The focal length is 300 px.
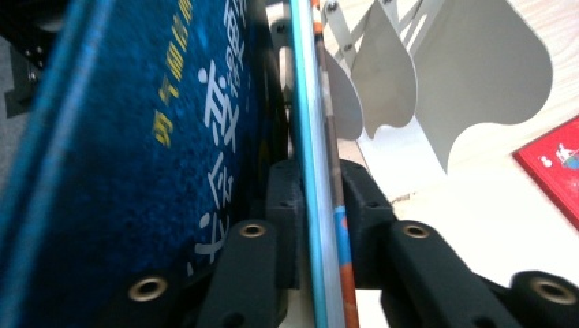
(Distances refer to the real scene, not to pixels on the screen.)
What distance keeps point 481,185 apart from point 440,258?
1.125 ft

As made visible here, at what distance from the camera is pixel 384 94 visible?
0.29m

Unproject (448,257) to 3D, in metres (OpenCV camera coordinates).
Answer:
(0.034, 0.020, 0.063)

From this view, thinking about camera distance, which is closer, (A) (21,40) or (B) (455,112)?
(B) (455,112)

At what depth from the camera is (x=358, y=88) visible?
0.34 metres

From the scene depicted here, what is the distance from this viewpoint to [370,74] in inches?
11.72

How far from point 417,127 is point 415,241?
0.34m

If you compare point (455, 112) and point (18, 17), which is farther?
point (18, 17)

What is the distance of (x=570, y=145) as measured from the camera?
0.35m

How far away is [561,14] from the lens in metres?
0.45

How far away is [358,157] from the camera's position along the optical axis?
0.36 metres

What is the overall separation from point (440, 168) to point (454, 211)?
0.169 ft

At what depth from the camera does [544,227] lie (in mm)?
328

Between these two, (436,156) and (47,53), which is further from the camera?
(47,53)

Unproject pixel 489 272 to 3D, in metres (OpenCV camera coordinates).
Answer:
(0.211, 0.114, 0.310)

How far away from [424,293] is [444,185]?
330 mm

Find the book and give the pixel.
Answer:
(157, 135)

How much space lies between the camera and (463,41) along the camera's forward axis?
0.885 feet
